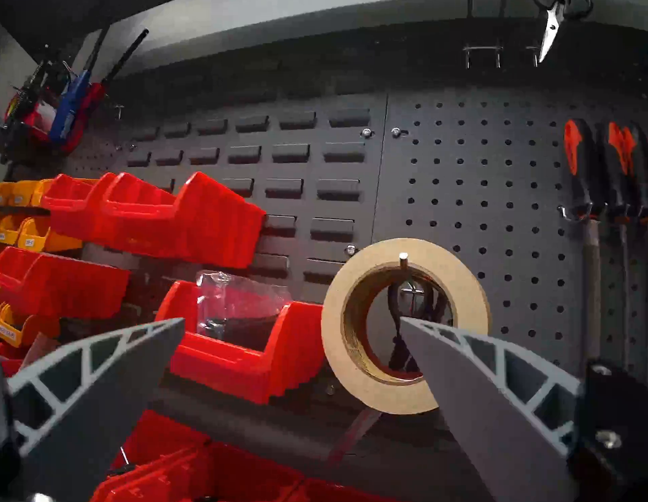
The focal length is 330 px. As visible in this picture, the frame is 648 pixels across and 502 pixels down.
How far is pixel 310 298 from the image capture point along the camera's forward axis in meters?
0.38

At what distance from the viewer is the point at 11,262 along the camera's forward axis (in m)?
0.35

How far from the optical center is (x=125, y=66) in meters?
0.81

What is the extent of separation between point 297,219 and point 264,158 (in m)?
0.11

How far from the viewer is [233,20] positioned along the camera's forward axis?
0.70 meters

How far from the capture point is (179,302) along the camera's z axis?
0.25 m

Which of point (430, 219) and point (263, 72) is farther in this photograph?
point (263, 72)

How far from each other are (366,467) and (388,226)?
0.25m

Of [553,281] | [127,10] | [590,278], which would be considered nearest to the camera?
[590,278]

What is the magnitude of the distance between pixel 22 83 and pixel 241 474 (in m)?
1.69

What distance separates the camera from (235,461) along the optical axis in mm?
314

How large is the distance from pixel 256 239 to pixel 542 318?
31.9 cm

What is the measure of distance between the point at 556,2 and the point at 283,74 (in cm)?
35.6

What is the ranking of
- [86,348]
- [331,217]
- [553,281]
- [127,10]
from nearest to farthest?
1. [86,348]
2. [553,281]
3. [331,217]
4. [127,10]

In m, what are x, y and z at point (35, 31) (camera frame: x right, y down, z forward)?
(-0.784, -0.603, 0.663)

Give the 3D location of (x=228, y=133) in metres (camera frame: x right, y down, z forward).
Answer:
(-0.143, -0.178, 0.473)

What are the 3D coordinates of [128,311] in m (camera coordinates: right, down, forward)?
(-0.286, 0.092, 0.449)

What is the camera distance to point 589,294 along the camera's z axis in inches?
11.03

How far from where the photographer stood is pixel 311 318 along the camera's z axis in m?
0.28

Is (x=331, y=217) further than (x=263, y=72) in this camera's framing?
No

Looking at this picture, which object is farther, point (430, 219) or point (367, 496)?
point (430, 219)

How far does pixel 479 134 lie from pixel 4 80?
201.8 centimetres

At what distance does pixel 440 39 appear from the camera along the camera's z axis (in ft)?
1.33
